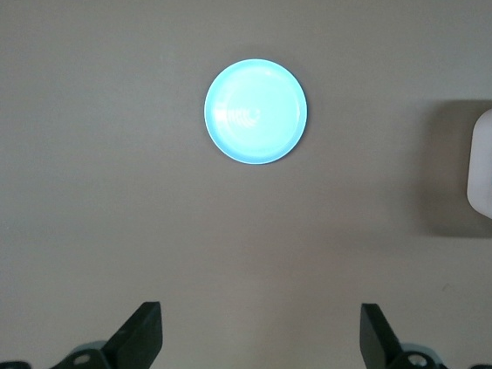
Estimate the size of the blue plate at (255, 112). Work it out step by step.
True span ~ 18.4 cm
Opposite edges: (255, 59), (255, 163)
Apparent span = 163 - 59 = 104 px
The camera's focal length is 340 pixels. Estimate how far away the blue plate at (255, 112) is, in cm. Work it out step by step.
Distance from the camera = focal length * true span / apparent span = 340 * 18.4 / 104 = 60.2 cm
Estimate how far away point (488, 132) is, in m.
0.543
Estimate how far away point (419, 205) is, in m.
0.642
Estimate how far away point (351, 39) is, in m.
0.601
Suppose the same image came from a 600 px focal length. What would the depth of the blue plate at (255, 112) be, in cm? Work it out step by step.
Distance from the camera = focal length * true span / apparent span = 600 * 18.4 / 104 = 106.2 cm
